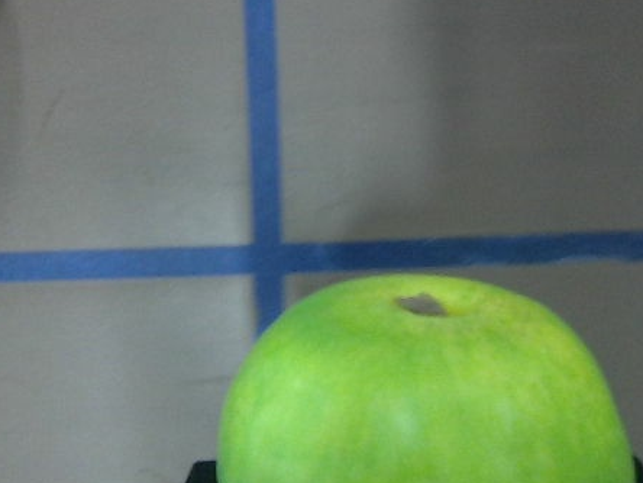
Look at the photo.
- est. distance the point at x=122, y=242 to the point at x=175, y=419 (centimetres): 6.4
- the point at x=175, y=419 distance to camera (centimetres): 23.6
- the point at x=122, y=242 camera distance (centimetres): 22.8
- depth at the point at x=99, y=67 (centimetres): 21.9
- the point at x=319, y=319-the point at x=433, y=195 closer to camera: point at x=319, y=319
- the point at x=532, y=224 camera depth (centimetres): 21.8
